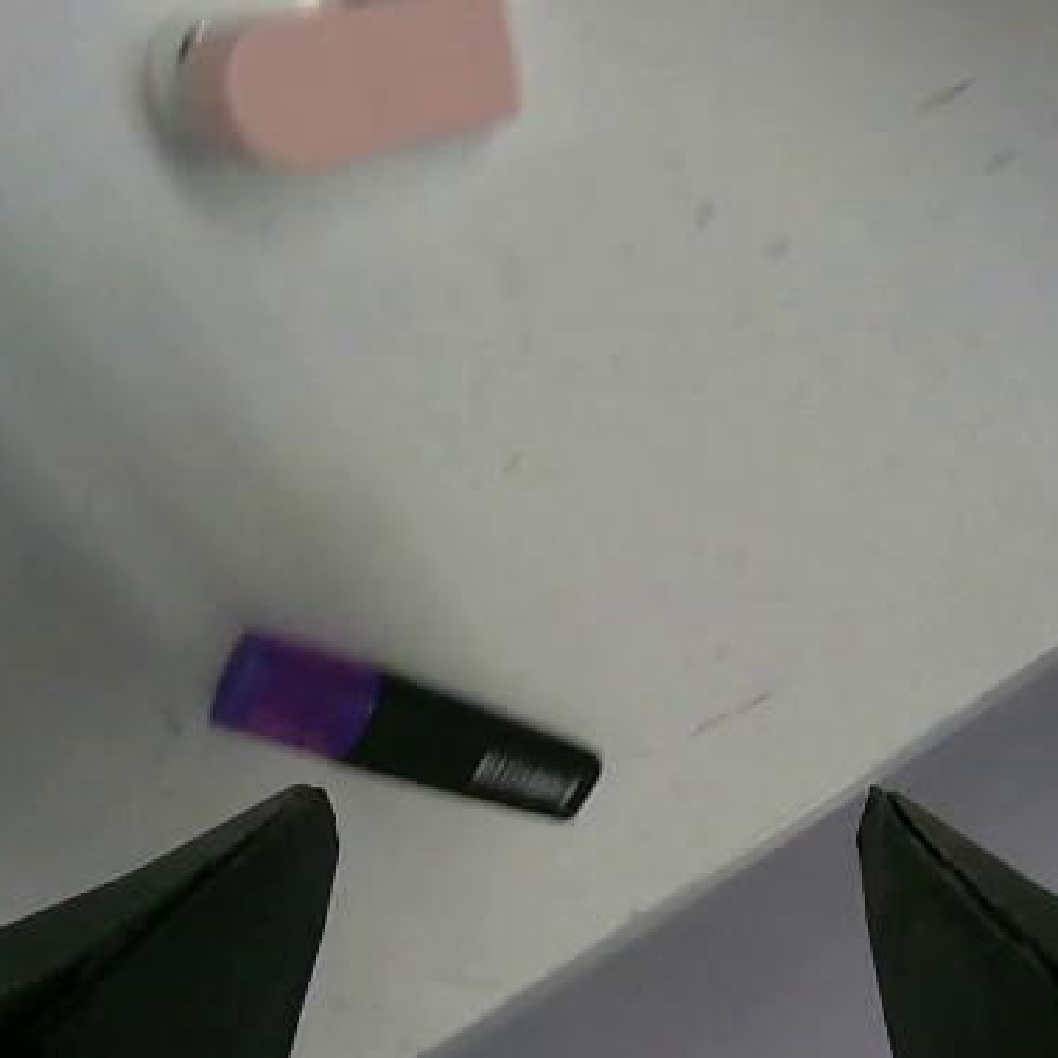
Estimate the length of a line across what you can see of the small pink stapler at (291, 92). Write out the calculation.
Actual size ≈ 7.0 cm
Opposite edges: (155, 120), (514, 48)
Size in the image = sqrt((514 - 155)^2 + (120 - 48)^2) = 366 px
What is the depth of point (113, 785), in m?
0.266
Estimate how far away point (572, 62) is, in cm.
22.9
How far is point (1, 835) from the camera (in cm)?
26.1
